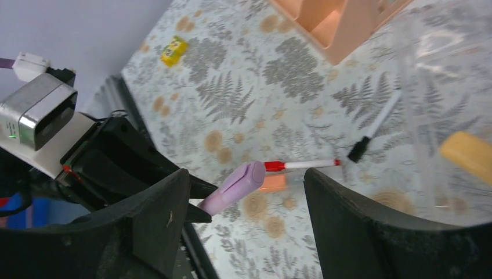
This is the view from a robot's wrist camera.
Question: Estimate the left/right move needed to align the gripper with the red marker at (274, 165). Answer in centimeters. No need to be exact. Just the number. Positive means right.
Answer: +4

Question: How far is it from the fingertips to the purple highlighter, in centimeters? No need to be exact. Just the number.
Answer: 4

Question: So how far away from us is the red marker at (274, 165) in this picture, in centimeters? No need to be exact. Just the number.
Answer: 35

